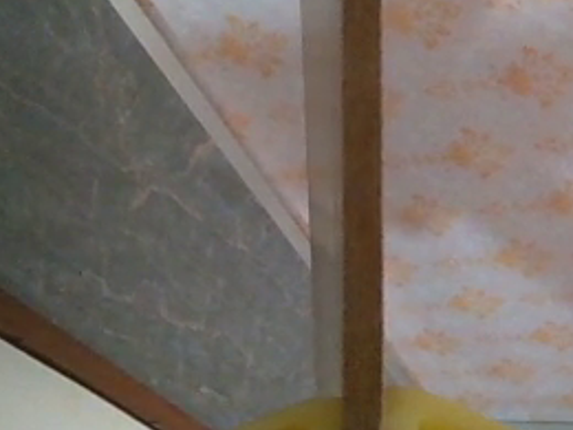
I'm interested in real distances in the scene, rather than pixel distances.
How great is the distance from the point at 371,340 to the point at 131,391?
1.515ft

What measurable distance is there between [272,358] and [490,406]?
1.410 ft

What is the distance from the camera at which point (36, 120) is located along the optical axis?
18.38 inches

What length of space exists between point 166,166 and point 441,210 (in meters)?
0.25

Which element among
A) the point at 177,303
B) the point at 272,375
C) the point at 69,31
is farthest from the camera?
the point at 272,375

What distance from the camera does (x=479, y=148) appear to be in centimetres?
63.5

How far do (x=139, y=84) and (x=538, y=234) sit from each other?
35.5 centimetres

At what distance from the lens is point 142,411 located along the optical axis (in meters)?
0.52

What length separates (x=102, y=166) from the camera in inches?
20.17

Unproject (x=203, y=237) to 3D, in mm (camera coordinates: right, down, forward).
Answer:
(-55, 14, 603)

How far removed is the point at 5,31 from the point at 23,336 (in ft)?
0.50

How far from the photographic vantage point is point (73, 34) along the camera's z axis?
496 millimetres

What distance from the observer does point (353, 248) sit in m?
0.07

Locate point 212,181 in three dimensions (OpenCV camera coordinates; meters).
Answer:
(-0.050, -0.024, 0.615)

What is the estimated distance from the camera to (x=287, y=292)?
2.304 feet

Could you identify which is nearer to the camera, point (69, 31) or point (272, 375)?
point (69, 31)

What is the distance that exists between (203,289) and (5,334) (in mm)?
183

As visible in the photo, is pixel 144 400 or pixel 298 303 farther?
pixel 298 303

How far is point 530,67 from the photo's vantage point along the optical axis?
1.820 feet

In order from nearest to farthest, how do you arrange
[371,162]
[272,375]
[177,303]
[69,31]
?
[371,162] → [69,31] → [177,303] → [272,375]

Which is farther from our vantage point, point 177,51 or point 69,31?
point 177,51

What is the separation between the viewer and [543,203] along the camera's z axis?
2.209ft

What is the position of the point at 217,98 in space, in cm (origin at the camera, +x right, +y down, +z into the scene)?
(-5.1, -8.7, 64.6)
